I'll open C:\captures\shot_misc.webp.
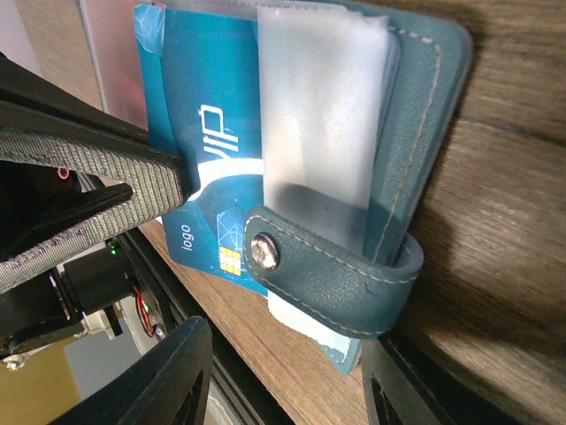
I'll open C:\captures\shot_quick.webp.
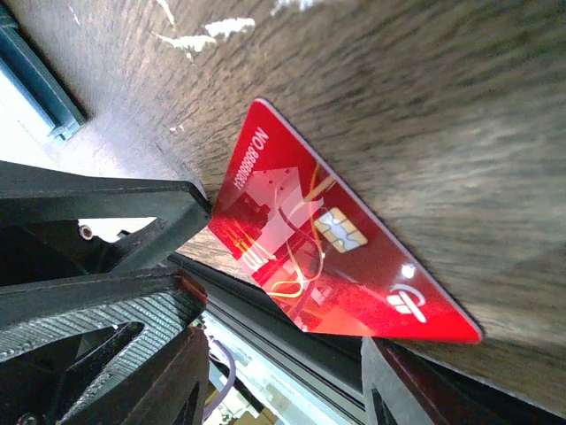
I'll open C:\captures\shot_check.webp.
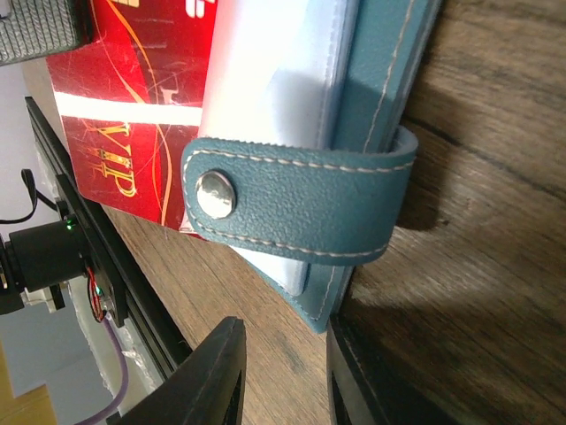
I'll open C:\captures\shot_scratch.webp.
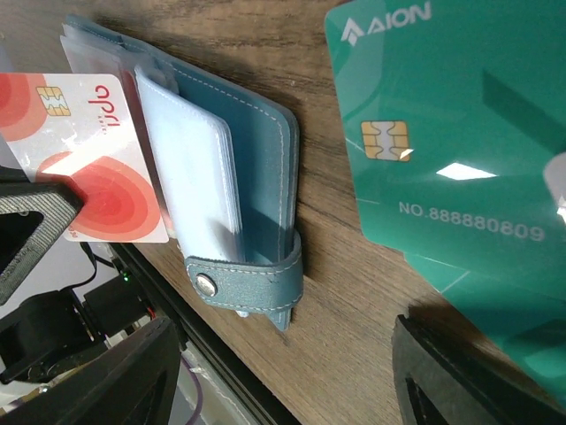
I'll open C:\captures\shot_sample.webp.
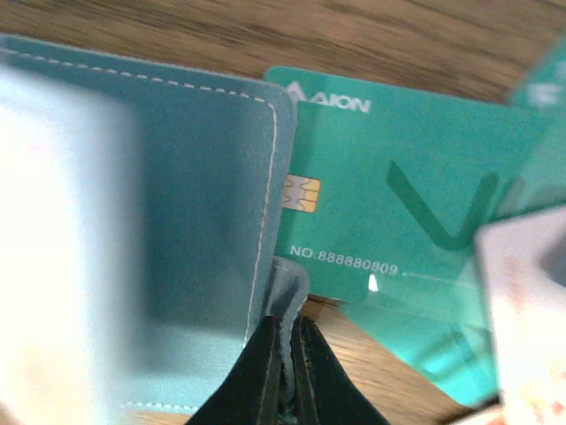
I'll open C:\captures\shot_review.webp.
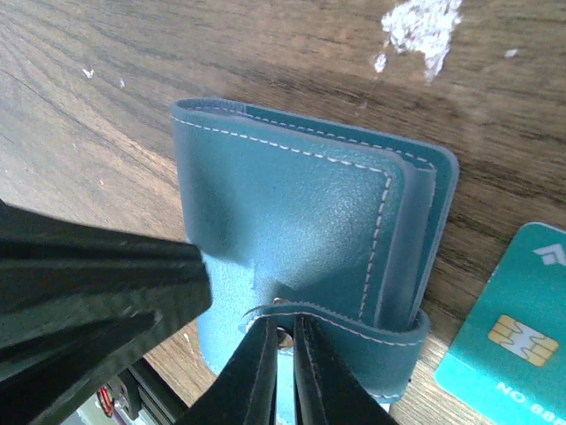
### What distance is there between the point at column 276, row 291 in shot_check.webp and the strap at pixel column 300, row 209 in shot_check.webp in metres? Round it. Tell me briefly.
That's roughly 0.06 m.

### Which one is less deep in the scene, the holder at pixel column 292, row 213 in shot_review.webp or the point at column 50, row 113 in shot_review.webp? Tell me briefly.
It's the holder at pixel column 292, row 213 in shot_review.webp.

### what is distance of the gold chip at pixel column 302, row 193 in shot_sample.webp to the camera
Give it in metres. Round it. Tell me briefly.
Its depth is about 0.08 m.

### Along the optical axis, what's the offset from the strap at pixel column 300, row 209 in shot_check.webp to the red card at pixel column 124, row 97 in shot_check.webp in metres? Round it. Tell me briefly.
The red card at pixel column 124, row 97 in shot_check.webp sits 0.04 m further back.

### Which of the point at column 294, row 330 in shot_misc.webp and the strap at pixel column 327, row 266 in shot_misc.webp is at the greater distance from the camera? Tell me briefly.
The more distant is the point at column 294, row 330 in shot_misc.webp.

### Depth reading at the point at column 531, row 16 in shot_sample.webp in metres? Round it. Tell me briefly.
0.06 m.

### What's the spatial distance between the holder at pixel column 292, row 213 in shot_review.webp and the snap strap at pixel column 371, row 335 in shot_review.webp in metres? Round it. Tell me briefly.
The distance is about 0.03 m.

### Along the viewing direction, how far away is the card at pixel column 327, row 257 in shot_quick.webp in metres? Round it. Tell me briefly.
The card at pixel column 327, row 257 in shot_quick.webp sits about 0.07 m away.

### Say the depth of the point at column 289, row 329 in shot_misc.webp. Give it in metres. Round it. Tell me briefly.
Around 0.14 m.

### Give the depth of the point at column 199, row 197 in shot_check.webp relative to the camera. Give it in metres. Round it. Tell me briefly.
About 0.07 m.

